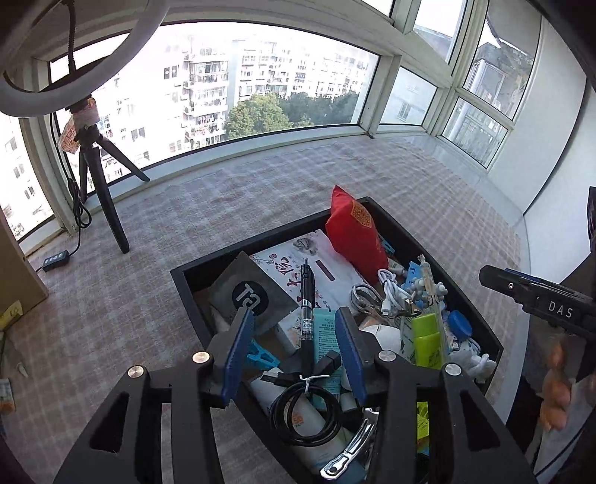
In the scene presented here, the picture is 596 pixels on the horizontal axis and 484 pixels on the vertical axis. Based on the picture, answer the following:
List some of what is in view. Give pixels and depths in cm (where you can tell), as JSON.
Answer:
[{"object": "ring light", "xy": [56, 56]}, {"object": "black pen", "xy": [307, 294], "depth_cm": 25.2}, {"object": "black container", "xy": [261, 238], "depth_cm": 29.3}, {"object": "coiled black cable", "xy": [306, 413]}]

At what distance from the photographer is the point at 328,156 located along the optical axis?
62.6 centimetres

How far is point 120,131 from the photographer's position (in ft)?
1.052

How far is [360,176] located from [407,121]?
2.724ft

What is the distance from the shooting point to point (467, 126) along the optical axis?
88.1 centimetres

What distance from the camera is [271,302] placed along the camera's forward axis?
0.234m

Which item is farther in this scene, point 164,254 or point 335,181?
point 335,181

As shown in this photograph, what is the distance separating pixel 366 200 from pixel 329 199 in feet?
0.408

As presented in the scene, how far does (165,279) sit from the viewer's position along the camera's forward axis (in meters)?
0.306

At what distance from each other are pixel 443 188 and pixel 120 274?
95.1cm

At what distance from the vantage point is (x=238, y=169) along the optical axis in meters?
0.510

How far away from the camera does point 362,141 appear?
77.3cm

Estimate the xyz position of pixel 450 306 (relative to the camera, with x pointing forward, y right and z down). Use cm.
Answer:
(25.7, 21.6, 7.5)

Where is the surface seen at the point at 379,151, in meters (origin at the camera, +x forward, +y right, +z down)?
(0.747, 0.316, -0.376)

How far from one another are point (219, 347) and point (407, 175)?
0.771m

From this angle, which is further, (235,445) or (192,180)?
(192,180)

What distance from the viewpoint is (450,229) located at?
20.62 inches

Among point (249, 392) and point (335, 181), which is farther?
point (335, 181)
